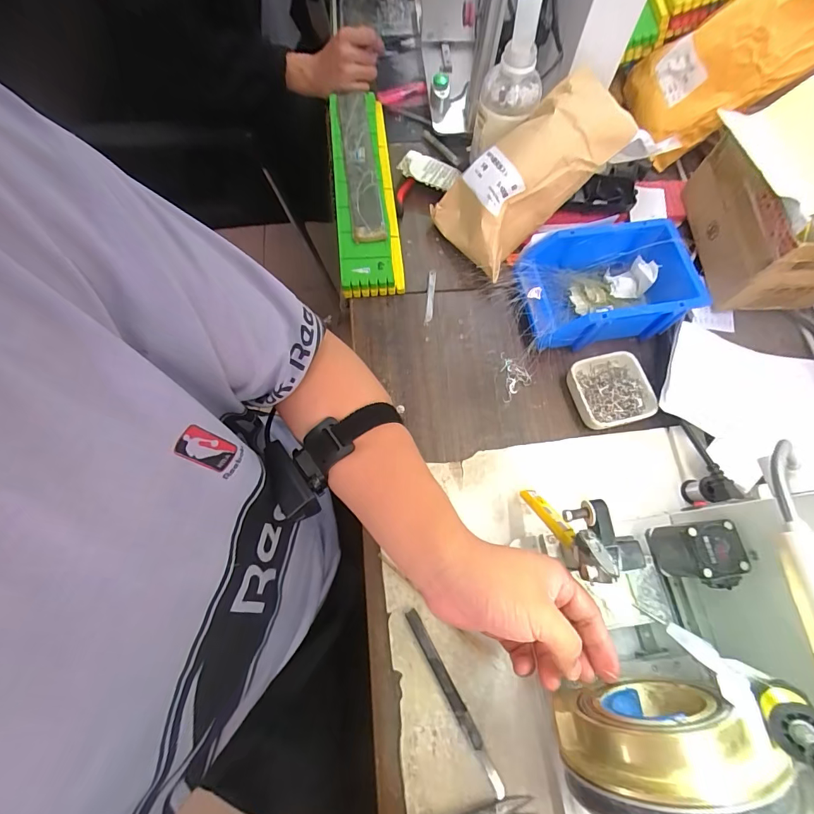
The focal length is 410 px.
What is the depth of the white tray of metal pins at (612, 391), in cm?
47.1
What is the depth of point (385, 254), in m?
0.557
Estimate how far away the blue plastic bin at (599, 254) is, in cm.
49.1
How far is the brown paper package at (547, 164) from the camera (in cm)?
50.0
